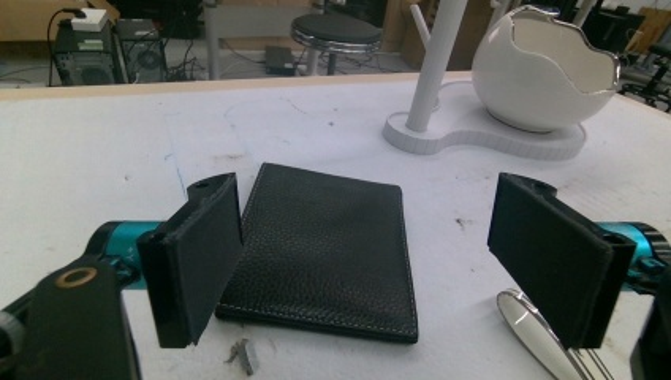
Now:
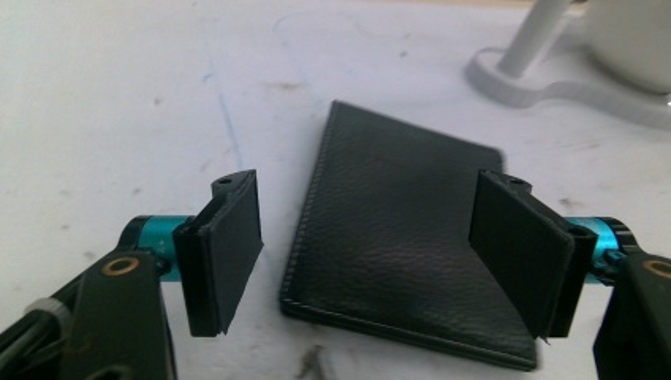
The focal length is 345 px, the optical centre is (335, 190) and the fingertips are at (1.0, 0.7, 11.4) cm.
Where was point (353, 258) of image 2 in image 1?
[278, 272]
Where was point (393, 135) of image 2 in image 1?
[312, 184]
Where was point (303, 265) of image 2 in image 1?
[236, 279]
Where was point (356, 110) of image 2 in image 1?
[281, 167]
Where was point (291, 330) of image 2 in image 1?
[224, 330]
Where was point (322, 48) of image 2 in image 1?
[263, 126]
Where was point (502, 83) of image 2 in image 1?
[408, 136]
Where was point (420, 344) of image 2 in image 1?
[327, 331]
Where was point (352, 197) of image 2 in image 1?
[278, 229]
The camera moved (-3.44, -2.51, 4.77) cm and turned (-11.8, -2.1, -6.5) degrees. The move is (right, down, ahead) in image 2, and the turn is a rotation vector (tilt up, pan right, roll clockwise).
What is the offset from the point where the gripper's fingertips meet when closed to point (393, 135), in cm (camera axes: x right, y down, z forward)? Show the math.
Match in image 1: (312, 184)
Lens distortion: small
Without the rotation = (312, 184) rotated by (11.8, 2.1, 6.5) degrees = (329, 110)
Shift in x = 329 - 393 = -64 px
Pixels from centre = 329 - 335 = -6 px
Depth = (focal length * move right - pixels from centre * move ahead) / shift = (345 * (-3.44) - (-6) * 4.77) / (-64) = (-1186.8 - (-28.62)) / (-64) = -1158.18 / (-64) = 18.1 cm
Right of the camera = (x - centre x) * depth / focal length = (393 - 335) * 18.1 / 345 = 3.0 cm
Down from the camera = (y - centre y) * depth / focal length = (135 - 190) * 18.1 / 345 = -2.9 cm
From the fingertips = (right, down, depth) - fingertips = (3.0, -2.9, 18.1) - (1.0, 0.7, 11.4) = (2.0, -3.6, 6.7) cm
Between the fingers? no
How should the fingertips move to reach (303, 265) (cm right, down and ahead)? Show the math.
Match in image 1: (236, 279)
Lens distortion: small
Without the rotation = (236, 279) rotated by (11.8, 2.1, 6.5) degrees = (247, 195)
Shift in y = 195 - 265 = -70 px
Pixels from centre = 195 - 190 = 5 px
Depth = (focal length * move down - pixels from centre * move ahead) / shift = (345 * (-2.51) - 5 * 4.77) / (-70) = (-865.95 - 23.85) / (-70) = -889.8 / (-70) = 12.7 cm
Right of the camera = (x - centre x) * depth / focal length = (303 - 335) * 12.7 / 345 = -1.2 cm
Down from the camera = (y - centre y) * depth / focal length = (265 - 190) * 12.7 / 345 = 2.8 cm
From the fingertips = (right, down, depth) - fingertips = (-1.2, 2.8, 12.7) - (1.0, 0.7, 11.4) = (-2.2, 2.1, 1.3) cm
Between the fingers? no
